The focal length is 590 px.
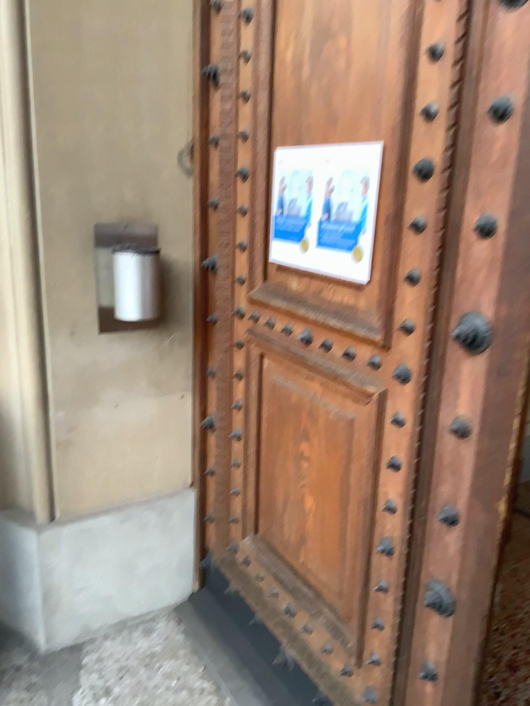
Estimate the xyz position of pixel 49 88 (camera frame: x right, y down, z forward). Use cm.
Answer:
(-61, -73, 166)

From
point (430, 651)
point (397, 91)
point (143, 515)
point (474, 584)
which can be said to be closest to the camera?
point (474, 584)

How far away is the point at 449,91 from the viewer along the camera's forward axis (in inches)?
40.0

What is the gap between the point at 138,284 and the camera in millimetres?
1768

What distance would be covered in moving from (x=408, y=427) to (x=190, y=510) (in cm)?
124

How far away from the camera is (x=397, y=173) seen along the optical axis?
1191mm

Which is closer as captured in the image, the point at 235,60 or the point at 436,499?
the point at 436,499

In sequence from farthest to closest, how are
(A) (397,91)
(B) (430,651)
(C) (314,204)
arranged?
(C) (314,204), (B) (430,651), (A) (397,91)

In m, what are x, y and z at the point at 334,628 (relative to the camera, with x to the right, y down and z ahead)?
(0.19, 0.77, 1.59)

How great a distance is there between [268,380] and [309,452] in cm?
26

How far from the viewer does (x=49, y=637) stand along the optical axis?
2.05m

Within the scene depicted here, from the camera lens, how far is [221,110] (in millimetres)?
1759

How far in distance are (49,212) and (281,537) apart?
120 cm

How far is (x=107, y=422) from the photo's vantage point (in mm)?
2002

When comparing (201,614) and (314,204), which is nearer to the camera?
(314,204)

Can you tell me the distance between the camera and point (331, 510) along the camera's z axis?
1.56m

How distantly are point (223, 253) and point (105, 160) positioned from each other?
0.46 meters

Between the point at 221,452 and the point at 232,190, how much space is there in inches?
34.4

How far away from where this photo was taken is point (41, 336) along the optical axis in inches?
71.7

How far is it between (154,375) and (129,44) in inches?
41.1

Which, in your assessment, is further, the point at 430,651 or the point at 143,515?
the point at 143,515

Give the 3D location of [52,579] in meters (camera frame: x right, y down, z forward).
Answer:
(-0.72, 0.80, 2.00)

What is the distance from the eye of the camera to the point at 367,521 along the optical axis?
4.58ft
